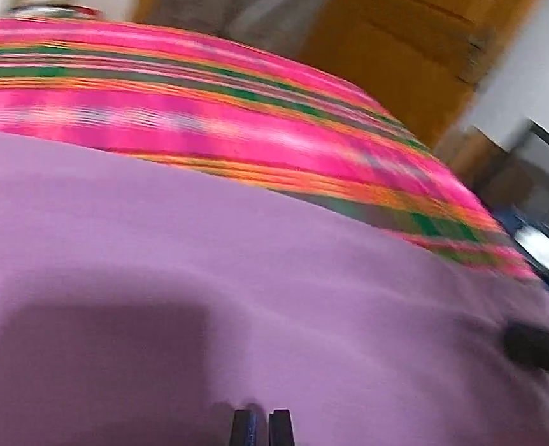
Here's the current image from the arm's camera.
26 centimetres — is the spot at (101, 369) closer than that to the camera? (Y/N) Answer: Y.
The purple garment at (141, 286) vs the plaid cloth at (155, 82): is the first one farther from the camera? (Y/N) Answer: N.
Tell me the distance from the viewpoint to the spot at (13, 294). (Unit: centimeters) Round it. Answer: Around 12 centimetres.
